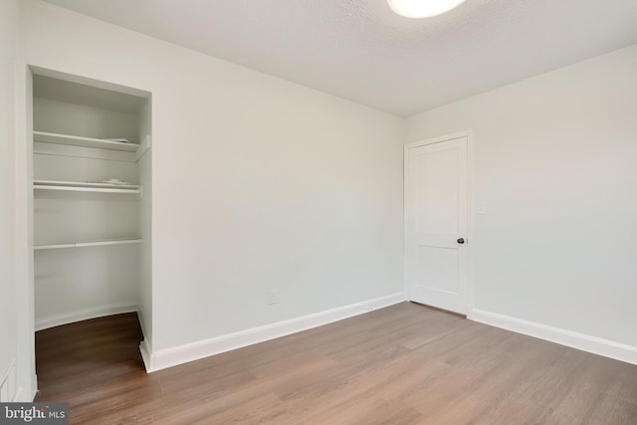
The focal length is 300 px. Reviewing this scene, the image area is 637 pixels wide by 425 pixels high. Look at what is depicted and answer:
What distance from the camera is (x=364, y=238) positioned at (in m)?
3.66

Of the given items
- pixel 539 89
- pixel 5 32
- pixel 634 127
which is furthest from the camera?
pixel 539 89

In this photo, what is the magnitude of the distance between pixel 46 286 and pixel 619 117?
18.6ft

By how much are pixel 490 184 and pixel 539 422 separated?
88.3 inches

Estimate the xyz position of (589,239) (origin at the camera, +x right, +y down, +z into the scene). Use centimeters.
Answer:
(238, 24, 259)

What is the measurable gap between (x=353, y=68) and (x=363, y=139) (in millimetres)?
1069

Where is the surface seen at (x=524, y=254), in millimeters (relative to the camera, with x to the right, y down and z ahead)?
(2076, 422, 2990)

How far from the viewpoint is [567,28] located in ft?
6.95

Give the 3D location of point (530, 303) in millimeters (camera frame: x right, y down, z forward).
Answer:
(2109, 903, 2951)

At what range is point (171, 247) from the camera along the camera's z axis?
7.66ft

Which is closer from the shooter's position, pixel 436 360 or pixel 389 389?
pixel 389 389

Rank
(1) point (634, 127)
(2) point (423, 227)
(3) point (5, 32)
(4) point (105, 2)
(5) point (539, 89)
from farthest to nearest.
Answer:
(2) point (423, 227)
(5) point (539, 89)
(1) point (634, 127)
(4) point (105, 2)
(3) point (5, 32)

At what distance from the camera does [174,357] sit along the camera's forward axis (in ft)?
7.64

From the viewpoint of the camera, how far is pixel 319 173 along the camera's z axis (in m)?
3.23

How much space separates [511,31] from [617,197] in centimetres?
164

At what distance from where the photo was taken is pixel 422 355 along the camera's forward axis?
251cm

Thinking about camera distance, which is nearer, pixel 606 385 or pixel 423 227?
pixel 606 385

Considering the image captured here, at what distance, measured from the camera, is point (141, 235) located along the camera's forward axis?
3117 millimetres

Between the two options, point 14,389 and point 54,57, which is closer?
point 14,389

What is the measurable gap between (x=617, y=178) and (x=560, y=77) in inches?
41.0

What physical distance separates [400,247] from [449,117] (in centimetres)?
176

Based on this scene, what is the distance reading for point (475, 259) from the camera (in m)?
3.37

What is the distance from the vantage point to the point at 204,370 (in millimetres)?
2264
